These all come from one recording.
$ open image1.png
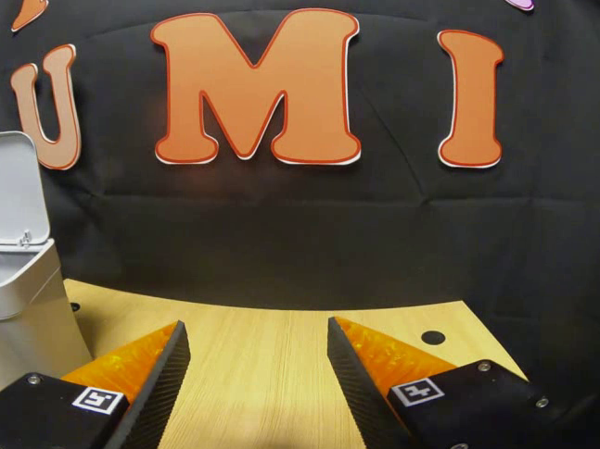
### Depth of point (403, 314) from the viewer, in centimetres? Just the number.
59.3

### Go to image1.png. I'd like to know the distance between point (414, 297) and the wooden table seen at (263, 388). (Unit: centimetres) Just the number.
37.5

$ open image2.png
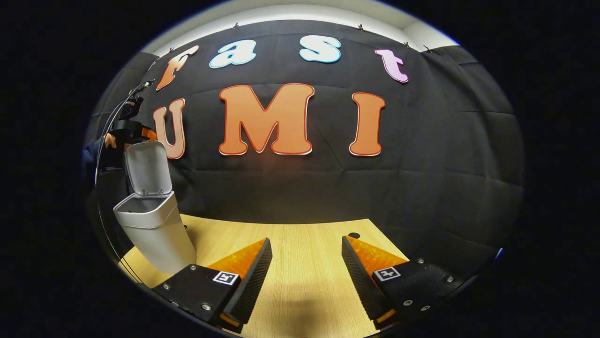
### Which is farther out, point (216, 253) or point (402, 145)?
point (402, 145)

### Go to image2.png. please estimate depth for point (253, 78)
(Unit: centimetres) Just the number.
42.7

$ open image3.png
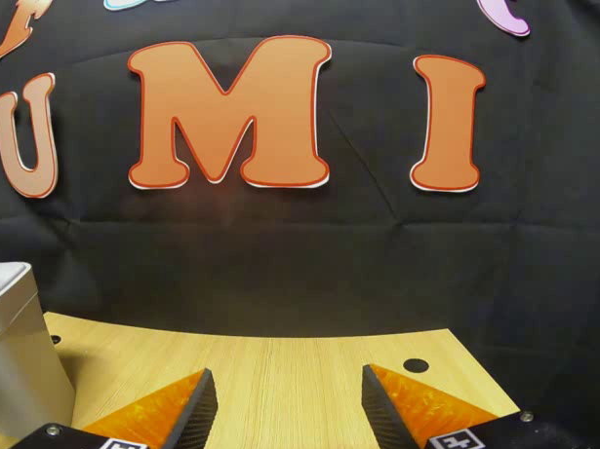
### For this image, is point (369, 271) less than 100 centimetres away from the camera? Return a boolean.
True

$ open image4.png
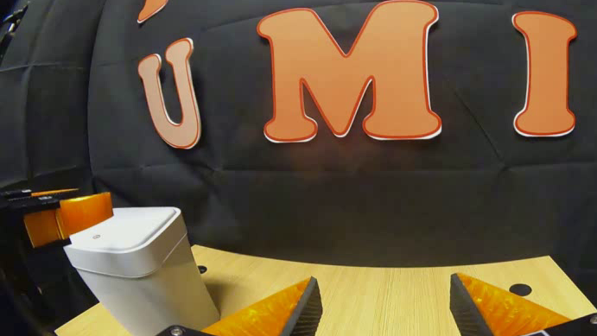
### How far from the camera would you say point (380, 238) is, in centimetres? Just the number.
55.8

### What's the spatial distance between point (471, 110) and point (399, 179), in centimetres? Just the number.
19.7

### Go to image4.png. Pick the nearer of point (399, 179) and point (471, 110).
point (471, 110)

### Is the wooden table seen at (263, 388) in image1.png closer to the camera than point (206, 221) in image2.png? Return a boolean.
True

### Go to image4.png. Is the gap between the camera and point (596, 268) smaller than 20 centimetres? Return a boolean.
False

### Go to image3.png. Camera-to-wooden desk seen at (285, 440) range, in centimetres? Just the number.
33.0

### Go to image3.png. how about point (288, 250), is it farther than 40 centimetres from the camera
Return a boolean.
True

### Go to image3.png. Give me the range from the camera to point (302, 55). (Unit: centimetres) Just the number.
42.7

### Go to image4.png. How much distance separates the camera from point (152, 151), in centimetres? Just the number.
71.4

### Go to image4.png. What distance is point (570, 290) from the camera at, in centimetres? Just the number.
29.6

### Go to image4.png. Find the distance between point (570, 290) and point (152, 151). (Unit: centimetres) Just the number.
109.0

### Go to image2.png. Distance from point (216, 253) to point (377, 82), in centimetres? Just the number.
96.1

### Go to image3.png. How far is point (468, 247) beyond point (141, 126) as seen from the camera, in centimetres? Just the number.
9.5

